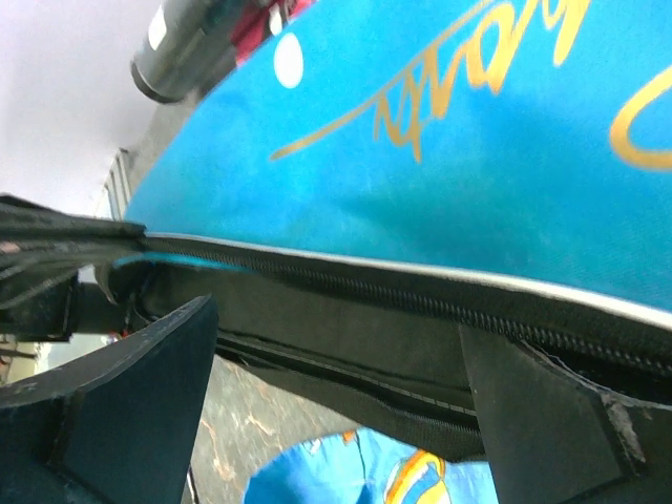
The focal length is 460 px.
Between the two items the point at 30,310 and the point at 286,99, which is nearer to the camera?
the point at 286,99

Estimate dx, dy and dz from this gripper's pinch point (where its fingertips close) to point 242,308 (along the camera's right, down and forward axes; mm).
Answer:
(-78, 29, 227)

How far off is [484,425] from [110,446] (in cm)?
9.0

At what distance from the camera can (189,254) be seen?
0.558 ft

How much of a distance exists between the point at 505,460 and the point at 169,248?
135 mm

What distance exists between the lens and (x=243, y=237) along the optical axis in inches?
6.75

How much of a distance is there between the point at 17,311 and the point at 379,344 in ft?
1.329

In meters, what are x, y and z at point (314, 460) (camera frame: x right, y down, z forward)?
(-0.013, 0.128, 0.277)

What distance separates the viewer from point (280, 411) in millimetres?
323

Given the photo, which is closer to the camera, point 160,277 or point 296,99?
point 296,99

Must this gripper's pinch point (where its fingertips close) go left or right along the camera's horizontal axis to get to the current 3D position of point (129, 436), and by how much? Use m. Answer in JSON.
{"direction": "left", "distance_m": 0.040}

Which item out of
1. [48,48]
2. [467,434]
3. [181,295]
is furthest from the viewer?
[48,48]

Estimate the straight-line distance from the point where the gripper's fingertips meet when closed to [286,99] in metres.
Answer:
0.073

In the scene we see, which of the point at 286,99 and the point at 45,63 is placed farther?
the point at 45,63

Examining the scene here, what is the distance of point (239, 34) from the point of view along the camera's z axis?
0.402 metres

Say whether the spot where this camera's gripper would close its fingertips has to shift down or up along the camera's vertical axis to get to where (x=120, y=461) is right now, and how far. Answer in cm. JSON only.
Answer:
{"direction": "down", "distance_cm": 2.1}

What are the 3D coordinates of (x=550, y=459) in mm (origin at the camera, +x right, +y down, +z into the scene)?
(40, 38, 83)

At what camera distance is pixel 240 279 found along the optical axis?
1.252 ft

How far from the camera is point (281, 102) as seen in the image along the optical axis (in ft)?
0.527

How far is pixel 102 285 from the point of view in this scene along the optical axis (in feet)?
1.736

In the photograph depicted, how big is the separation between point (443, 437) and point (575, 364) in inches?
5.32

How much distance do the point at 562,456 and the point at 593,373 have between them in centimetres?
1.6

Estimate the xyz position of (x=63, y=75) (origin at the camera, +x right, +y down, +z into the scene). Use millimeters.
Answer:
(-384, -249, 641)

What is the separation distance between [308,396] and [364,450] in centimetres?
6.1

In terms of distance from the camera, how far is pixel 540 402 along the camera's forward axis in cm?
8.7

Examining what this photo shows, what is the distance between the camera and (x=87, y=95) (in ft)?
2.204

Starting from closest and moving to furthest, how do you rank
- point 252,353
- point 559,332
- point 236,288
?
1. point 559,332
2. point 252,353
3. point 236,288
